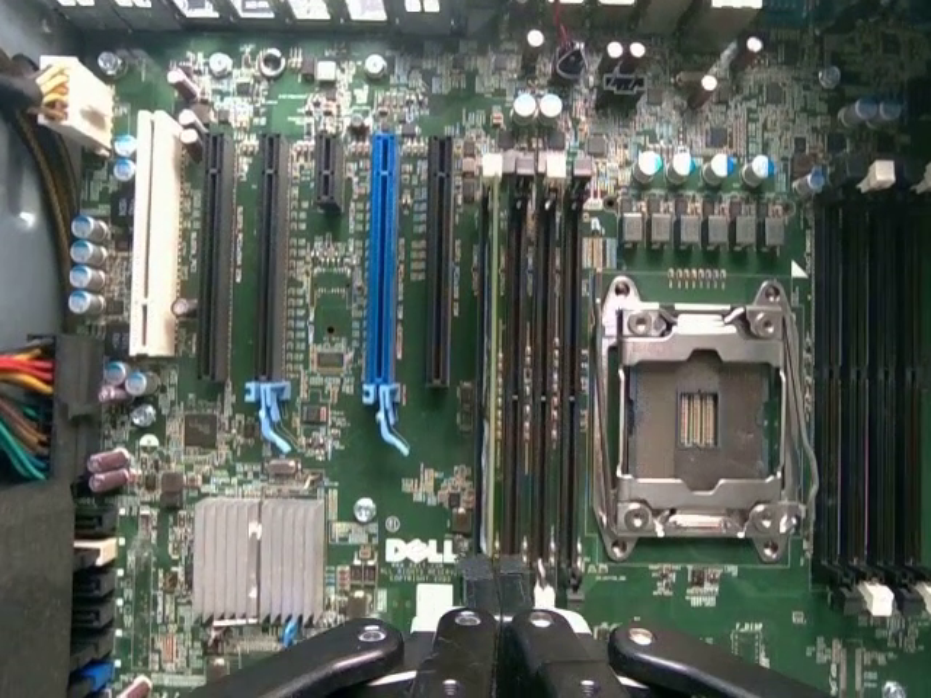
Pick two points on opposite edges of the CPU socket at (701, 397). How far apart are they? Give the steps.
Real size ≈ 8.5 cm
Endpoints: (699, 537), (704, 304)
Apparent size = √((704 - 699)² + (537 - 304)²) = 233 px
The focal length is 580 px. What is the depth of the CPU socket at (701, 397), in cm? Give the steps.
Depth = focal length · real size / apparent size = 580 · 8.5 / 233 = 21.2 cm
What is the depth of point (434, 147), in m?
0.205
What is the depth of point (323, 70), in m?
0.214
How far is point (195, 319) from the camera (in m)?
0.213
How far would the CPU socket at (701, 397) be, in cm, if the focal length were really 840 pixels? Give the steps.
Depth = focal length · real size / apparent size = 840 · 8.5 / 233 = 30.6 cm
